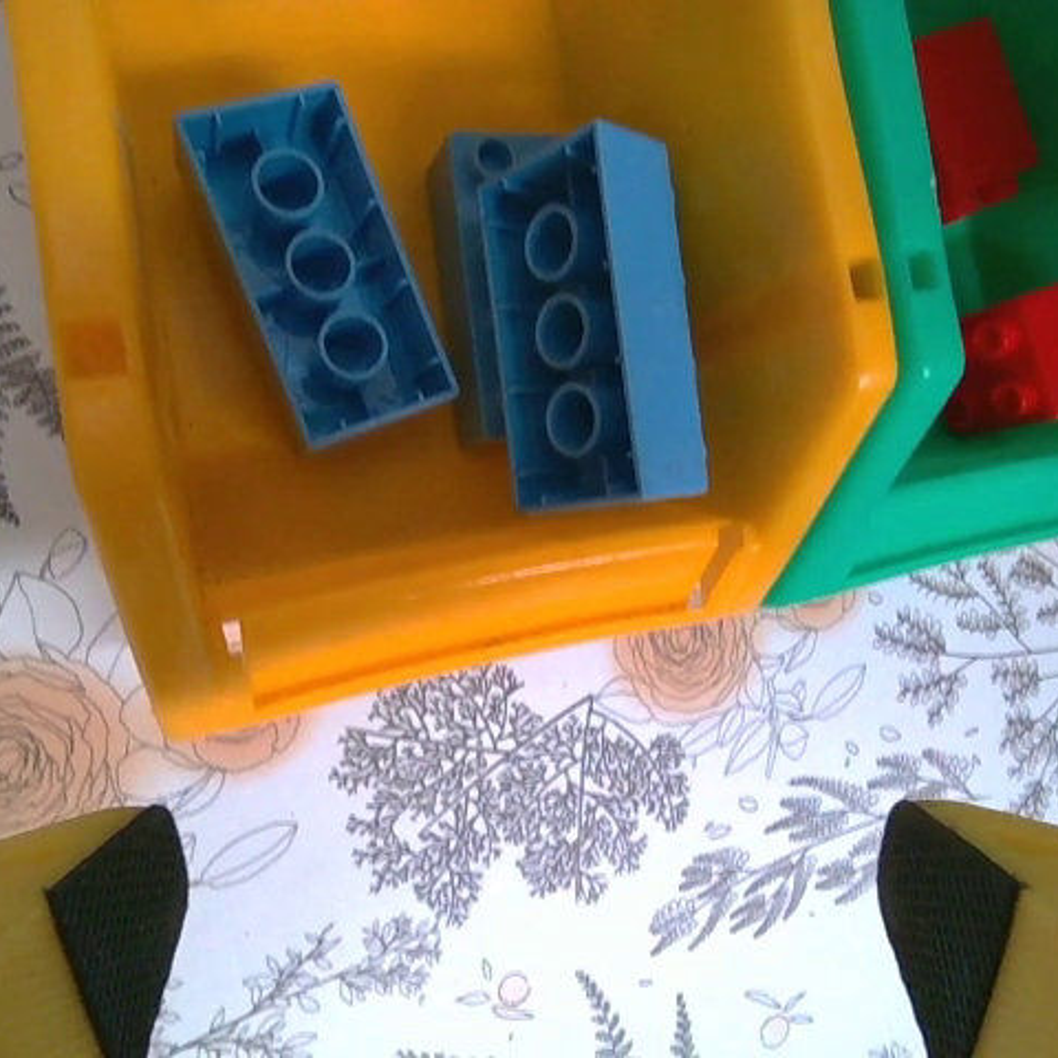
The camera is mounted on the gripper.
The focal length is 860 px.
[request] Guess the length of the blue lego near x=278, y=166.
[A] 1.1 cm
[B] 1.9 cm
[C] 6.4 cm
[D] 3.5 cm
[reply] C
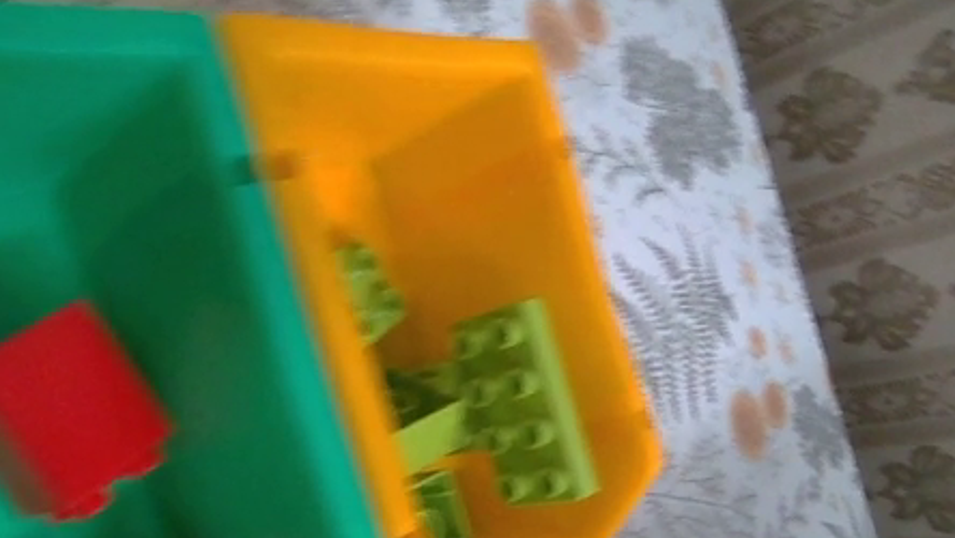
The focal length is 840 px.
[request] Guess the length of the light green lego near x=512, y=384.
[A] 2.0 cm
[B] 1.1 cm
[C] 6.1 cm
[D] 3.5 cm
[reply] C
